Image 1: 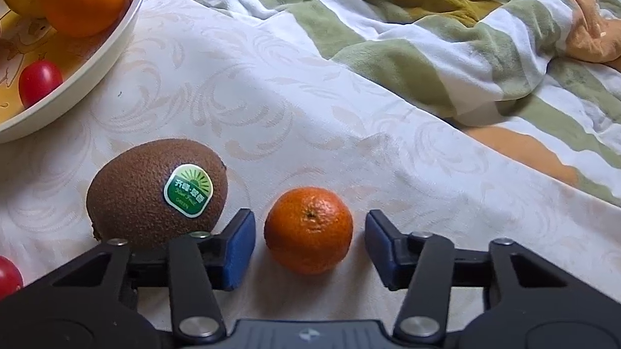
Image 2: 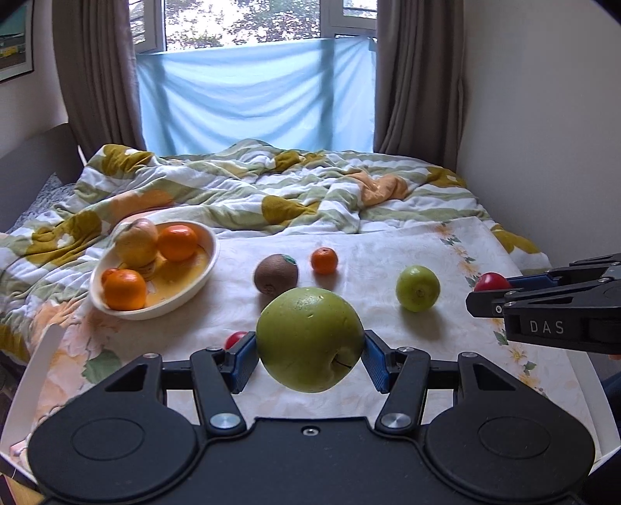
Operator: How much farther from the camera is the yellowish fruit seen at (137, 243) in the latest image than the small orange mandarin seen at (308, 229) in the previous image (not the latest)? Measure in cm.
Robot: 20.3 centimeters
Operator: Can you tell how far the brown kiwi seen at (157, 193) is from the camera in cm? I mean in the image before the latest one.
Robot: 12.9 centimeters
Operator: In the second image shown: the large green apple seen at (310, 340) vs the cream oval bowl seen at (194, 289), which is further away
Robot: The cream oval bowl
